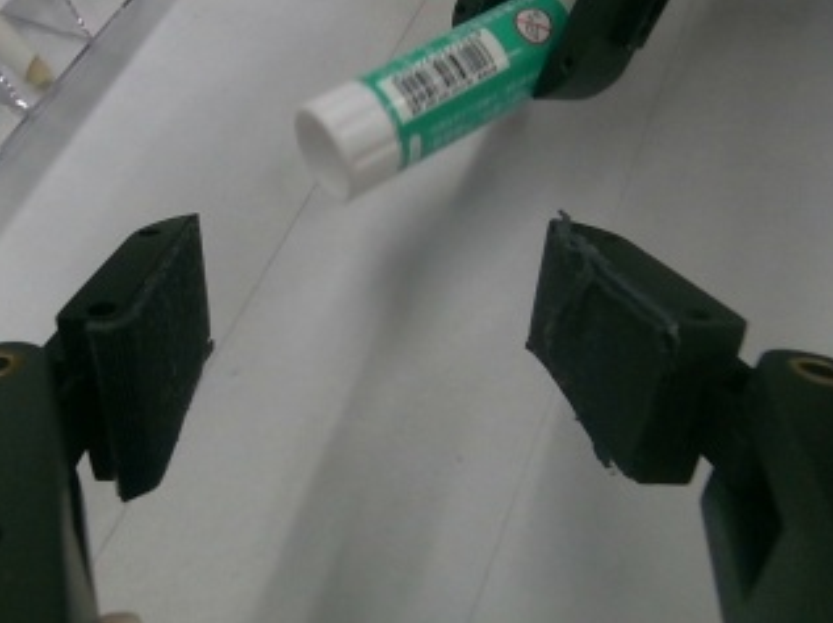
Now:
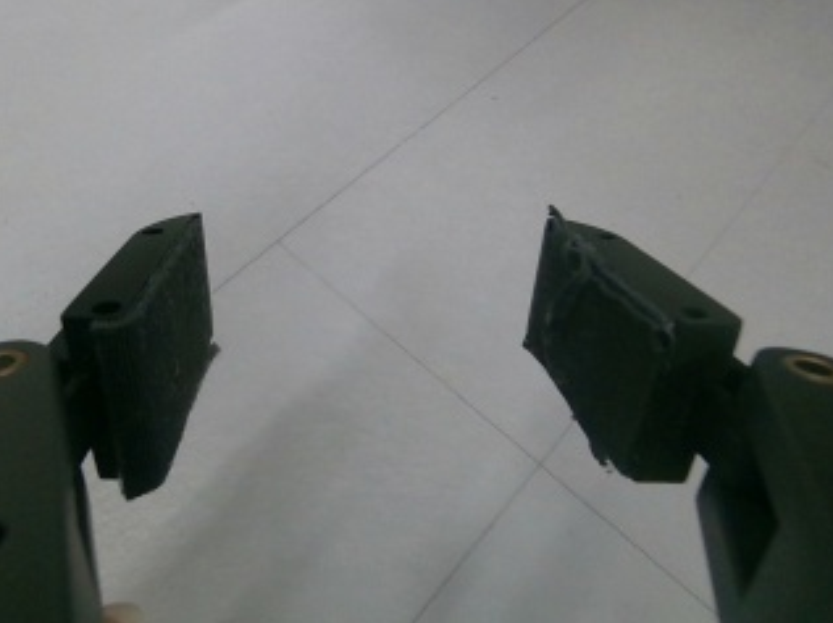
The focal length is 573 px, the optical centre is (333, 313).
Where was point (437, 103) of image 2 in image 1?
hidden
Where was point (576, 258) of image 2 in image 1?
on the gripper
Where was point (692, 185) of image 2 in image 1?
[473, 430]
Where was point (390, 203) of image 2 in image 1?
[141, 583]
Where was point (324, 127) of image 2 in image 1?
hidden
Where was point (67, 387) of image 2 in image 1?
on the gripper
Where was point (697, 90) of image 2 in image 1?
[460, 278]
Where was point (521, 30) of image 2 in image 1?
[254, 256]
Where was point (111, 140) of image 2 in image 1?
out of view
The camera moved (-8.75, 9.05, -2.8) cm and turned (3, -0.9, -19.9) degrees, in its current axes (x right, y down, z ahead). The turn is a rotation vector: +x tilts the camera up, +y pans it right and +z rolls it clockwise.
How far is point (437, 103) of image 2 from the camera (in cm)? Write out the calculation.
In image 1: hidden, so can't triangulate
Estimated depth ≈ 19.4 cm
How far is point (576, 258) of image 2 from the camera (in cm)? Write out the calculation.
In image 1: it moves with the camera, so can't triangulate
Estimated depth ≈ 9.3 cm
